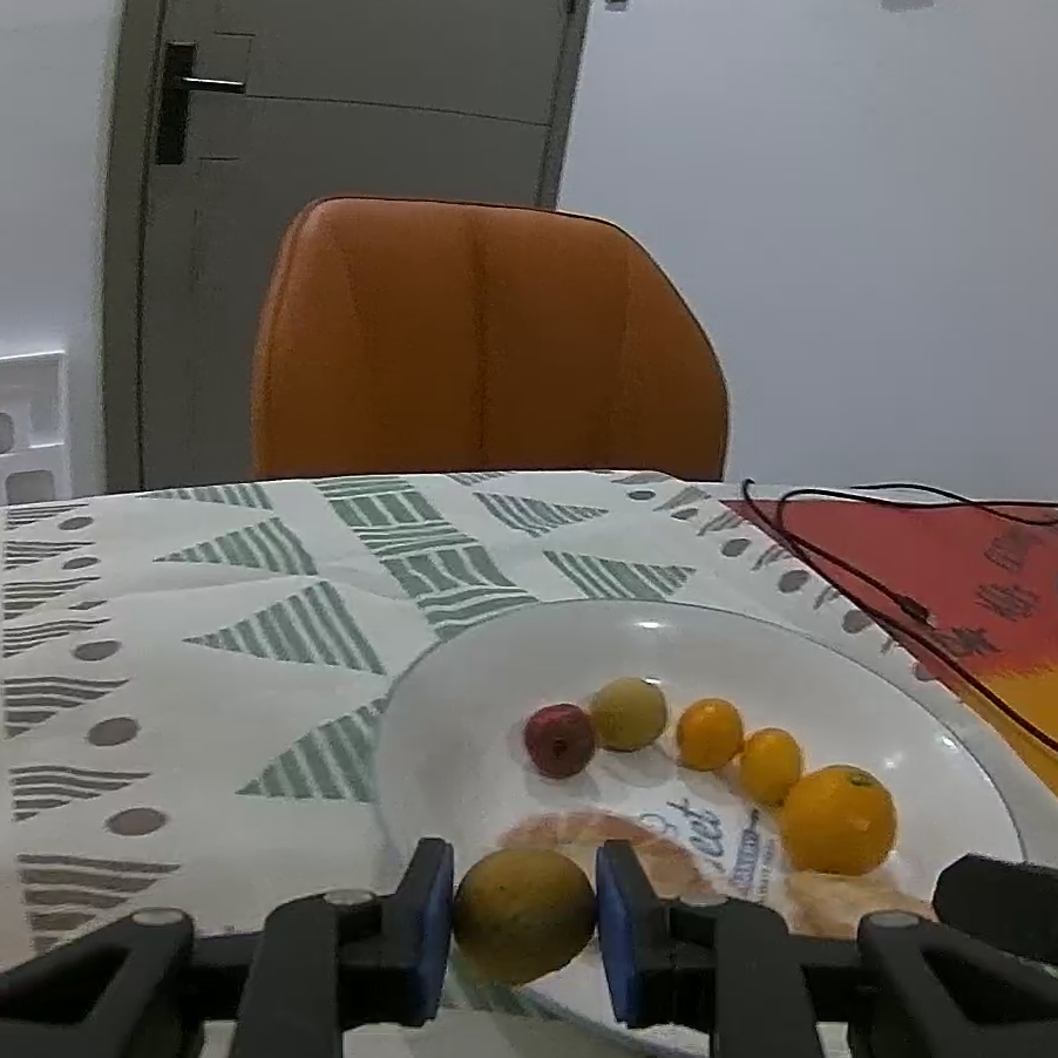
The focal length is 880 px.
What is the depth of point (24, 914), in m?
0.204
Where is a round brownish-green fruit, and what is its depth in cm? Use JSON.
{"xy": [522, 914], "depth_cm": 12.9}
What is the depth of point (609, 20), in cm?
133.1
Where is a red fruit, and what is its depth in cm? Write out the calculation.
Pixel: (557, 739)
Opposite edges: (548, 706), (572, 777)
Size in pixels = √((572 - 548)² + (777 - 706)²) = 75 px
Actual size ≈ 2.5 cm
Depth = focal length · actual size / size in pixels = 880 · 2.5 / 75 = 29.3 cm
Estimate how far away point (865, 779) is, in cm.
25.7
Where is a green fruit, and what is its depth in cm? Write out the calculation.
Pixel: (630, 714)
Opposite edges: (617, 680), (642, 749)
Size in pixels = √((642 - 617)² + (749 - 680)²) = 73 px
Actual size ≈ 2.6 cm
Depth = focal length · actual size / size in pixels = 880 · 2.6 / 73 = 31.3 cm
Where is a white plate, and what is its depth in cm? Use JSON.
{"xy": [890, 724], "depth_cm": 30.0}
